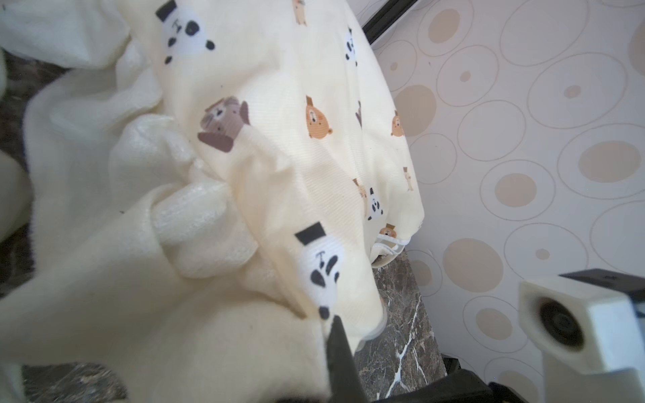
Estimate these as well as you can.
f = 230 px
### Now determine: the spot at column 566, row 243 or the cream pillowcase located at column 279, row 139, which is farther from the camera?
the spot at column 566, row 243

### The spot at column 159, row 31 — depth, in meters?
0.132 m

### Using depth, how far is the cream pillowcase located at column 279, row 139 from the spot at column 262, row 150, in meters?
0.016 m

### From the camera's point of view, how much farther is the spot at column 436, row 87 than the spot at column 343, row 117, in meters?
0.282 m

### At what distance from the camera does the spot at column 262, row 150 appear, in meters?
0.109 m

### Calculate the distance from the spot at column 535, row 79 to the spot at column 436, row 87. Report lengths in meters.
0.158 m

